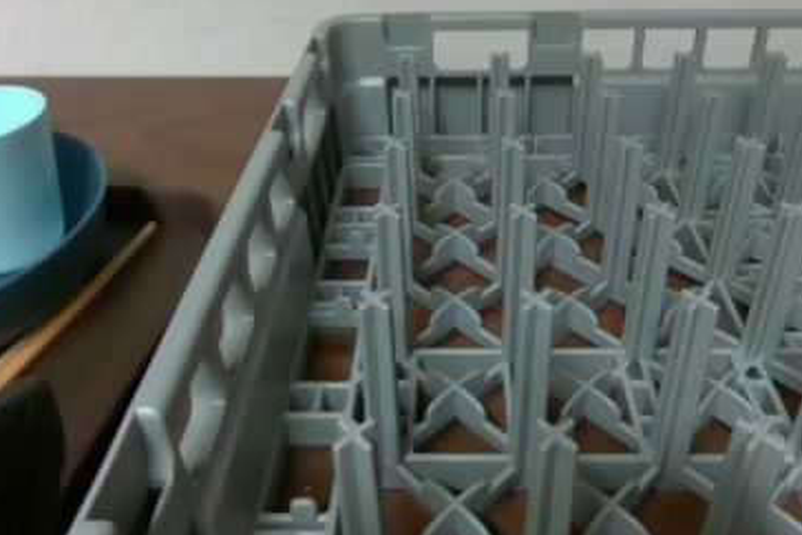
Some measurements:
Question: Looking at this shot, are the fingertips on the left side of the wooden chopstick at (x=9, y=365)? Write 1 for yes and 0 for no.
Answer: 0

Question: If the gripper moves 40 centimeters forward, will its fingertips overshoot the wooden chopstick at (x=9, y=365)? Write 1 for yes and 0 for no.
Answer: 1

